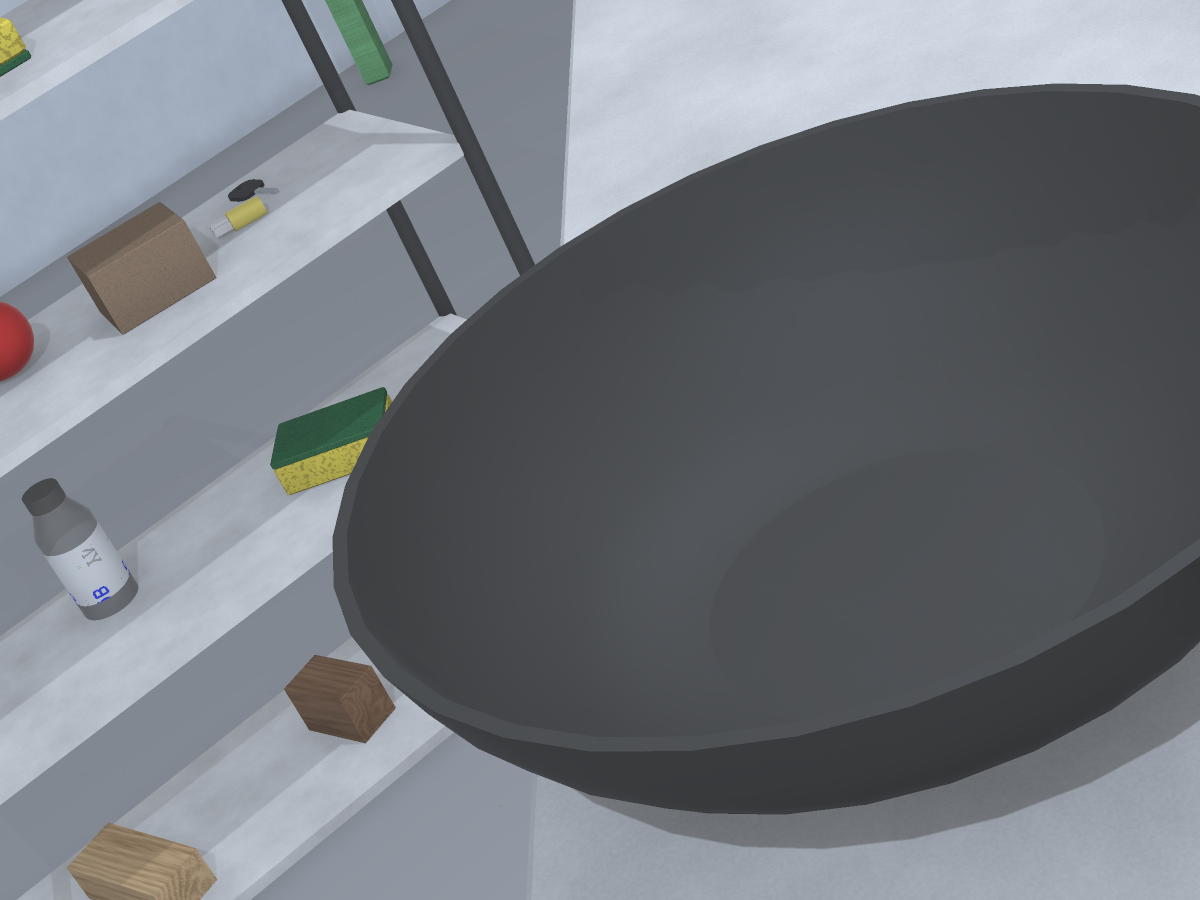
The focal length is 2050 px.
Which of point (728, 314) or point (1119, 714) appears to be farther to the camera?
point (728, 314)

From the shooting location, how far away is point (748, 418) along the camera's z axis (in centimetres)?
45.1

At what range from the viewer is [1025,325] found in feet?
1.43

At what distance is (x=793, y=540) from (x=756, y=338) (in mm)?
55

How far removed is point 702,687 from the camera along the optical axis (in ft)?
1.30

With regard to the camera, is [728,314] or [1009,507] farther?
[728,314]

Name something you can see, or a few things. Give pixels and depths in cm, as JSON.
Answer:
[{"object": "bowl", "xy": [812, 464], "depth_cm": 44.1}]

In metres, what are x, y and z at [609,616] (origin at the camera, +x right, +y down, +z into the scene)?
(0.002, 0.034, 0.417)

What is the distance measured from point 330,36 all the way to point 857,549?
2.79m

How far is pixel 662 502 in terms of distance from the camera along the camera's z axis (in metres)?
0.44

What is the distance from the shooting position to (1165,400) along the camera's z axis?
0.40 m

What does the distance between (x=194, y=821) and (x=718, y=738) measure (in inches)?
58.20

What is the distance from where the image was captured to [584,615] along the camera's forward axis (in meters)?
0.42

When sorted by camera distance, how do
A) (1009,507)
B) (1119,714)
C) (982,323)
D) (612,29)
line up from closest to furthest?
(1119,714)
(1009,507)
(982,323)
(612,29)

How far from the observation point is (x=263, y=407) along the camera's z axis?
230.5cm

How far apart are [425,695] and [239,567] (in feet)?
4.21

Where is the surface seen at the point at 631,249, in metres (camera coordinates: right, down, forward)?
(0.007, -0.045, 0.456)

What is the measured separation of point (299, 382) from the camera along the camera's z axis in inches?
91.41
